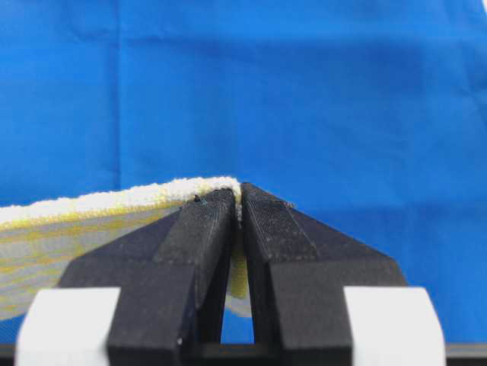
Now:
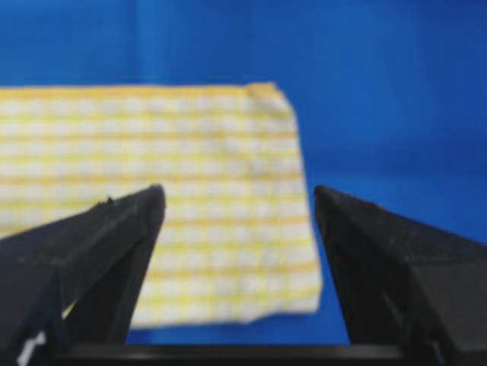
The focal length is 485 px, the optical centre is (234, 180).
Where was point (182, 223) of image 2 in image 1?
out of view
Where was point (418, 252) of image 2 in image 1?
on the gripper
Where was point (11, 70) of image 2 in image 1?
out of view
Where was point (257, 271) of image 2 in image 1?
out of view
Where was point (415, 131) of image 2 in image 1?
out of view
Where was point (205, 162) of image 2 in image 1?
out of view
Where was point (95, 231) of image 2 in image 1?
on the gripper
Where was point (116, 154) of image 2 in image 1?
out of view
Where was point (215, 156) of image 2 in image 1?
out of view
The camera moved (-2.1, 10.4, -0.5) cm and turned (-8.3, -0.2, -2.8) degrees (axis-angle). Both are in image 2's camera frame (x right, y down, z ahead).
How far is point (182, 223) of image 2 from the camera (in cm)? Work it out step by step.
In image 1: out of view, so can't triangulate
Depth ≈ 25.8 cm
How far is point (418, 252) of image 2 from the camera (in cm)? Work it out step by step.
In image 1: it moves with the camera, so can't triangulate
Depth ≈ 8.9 cm
